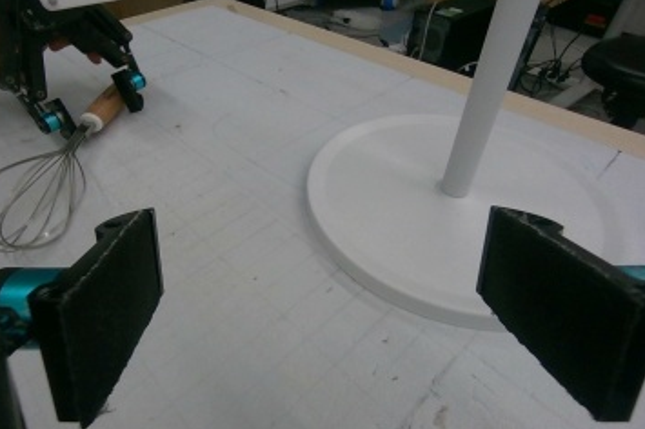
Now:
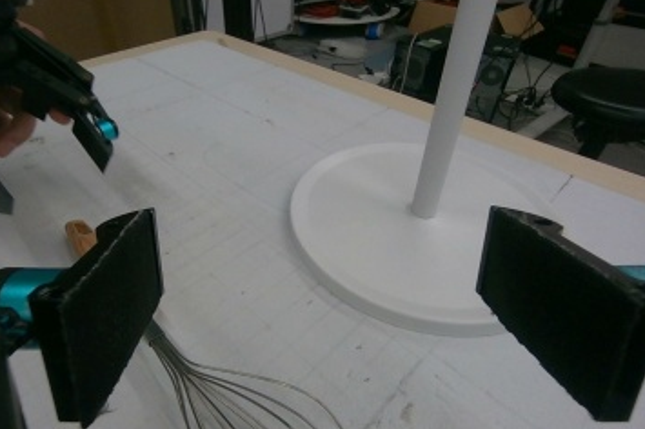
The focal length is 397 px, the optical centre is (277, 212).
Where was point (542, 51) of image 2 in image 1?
[569, 21]
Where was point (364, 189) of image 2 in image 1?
[388, 165]
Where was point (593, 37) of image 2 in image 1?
[626, 4]
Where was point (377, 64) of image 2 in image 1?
[392, 36]
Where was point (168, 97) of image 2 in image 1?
[174, 66]
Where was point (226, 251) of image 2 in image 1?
[237, 232]
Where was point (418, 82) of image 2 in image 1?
[436, 54]
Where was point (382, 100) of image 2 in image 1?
[405, 70]
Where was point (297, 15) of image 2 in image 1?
out of view
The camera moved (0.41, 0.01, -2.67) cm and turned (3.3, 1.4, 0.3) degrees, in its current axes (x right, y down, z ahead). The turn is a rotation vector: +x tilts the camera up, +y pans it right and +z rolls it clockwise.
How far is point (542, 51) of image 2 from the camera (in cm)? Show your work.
Match in image 1: (569, 21)
Lens distortion: small
Corrected for the turn = (569, 21) rotated by (-3.3, -1.4, -0.3) degrees = (546, 50)
Parallax in x = 546 - 542 = 4 px, too small to triangulate
Depth by eye ≈ 251.3 cm
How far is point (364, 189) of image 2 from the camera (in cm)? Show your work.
Match in image 1: (388, 165)
Lens distortion: small
Corrected for the turn = (388, 165) rotated by (-3.3, -1.4, -0.3) degrees = (377, 188)
Parallax in x = 377 - 364 = 13 px
Pixels from centre = 377 - 277 = 100 px
Depth = (focal length * move right - pixels from centre * move ahead) / parallax = (397 * 0.41 - 100 * (-2.67)) / 13 = (162.77 - (-267)) / 13 = 429.77 / 13 = 33.1 cm
